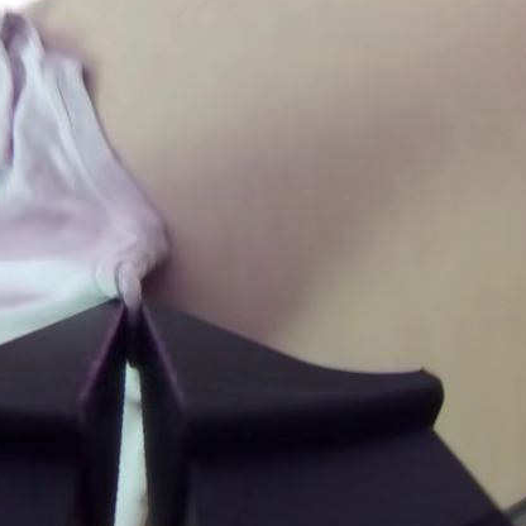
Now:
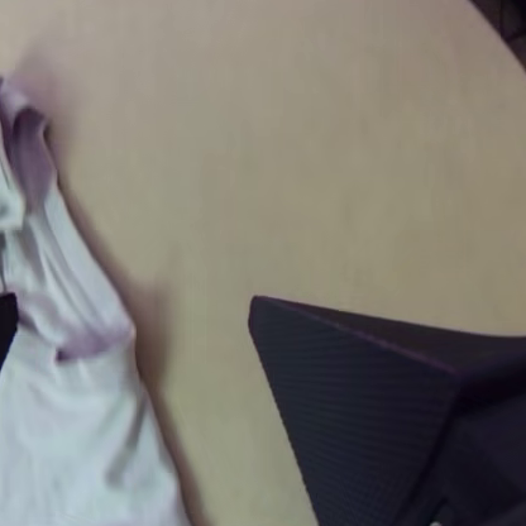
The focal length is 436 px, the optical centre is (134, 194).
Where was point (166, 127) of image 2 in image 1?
[247, 133]
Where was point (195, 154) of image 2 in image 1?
[269, 166]
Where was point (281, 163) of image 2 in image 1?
[354, 193]
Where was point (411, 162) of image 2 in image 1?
[490, 222]
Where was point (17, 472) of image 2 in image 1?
out of view
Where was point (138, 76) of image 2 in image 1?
[233, 79]
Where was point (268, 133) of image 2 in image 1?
[348, 160]
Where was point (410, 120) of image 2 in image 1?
[497, 178]
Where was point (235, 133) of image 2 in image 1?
[315, 153]
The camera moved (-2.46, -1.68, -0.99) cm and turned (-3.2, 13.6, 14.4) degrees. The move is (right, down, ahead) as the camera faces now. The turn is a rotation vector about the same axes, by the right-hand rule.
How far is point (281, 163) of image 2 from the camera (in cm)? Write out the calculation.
Same point in image 1: (354, 193)
Lens distortion: too large to triangulate
Estimated depth ≈ 23.4 cm
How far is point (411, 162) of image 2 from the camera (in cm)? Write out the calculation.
Same point in image 1: (490, 222)
Lens distortion: too large to triangulate
Estimated depth ≈ 20.7 cm
